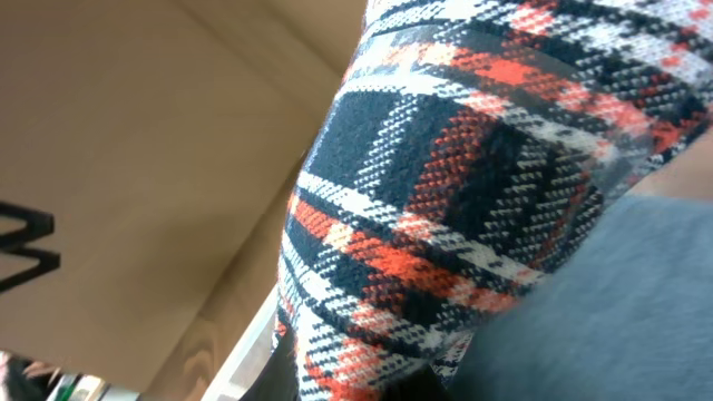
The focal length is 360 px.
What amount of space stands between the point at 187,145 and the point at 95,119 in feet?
0.499

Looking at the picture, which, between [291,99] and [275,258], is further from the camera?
[291,99]

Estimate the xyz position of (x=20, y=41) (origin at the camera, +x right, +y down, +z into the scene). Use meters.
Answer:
(-0.521, -0.247, 0.563)

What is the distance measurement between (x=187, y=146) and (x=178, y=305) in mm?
332

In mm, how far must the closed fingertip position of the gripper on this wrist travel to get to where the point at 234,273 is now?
667

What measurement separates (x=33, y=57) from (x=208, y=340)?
54.1 cm

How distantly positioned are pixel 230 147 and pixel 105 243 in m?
0.291

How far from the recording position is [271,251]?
2.068ft

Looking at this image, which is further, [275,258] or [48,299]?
[48,299]

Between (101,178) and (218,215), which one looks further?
(218,215)

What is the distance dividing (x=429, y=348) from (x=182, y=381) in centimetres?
68.7

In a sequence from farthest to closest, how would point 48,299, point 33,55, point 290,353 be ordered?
point 48,299, point 33,55, point 290,353

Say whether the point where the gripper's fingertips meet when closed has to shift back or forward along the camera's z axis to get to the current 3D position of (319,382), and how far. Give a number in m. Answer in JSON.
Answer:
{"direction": "back", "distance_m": 0.035}

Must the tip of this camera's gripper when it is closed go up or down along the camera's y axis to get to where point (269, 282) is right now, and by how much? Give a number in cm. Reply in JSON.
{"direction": "down", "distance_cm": 9.6}

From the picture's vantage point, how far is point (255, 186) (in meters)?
0.760

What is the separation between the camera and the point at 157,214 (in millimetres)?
696

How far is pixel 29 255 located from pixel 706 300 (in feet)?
1.576

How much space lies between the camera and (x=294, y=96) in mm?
750

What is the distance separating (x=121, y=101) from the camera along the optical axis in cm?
63.4

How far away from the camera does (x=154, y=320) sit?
735mm

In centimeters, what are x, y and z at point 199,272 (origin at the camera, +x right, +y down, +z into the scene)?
(-32.0, 15.3, 75.3)

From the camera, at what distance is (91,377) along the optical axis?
0.712 metres

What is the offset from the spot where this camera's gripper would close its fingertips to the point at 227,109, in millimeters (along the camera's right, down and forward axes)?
(-245, -210, 611)

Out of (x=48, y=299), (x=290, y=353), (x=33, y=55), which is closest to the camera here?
(x=290, y=353)

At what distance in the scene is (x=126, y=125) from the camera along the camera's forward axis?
2.114ft

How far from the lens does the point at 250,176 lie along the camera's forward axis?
2.463 feet

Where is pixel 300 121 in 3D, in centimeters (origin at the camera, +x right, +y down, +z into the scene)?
(-11.3, -16.4, 76.9)
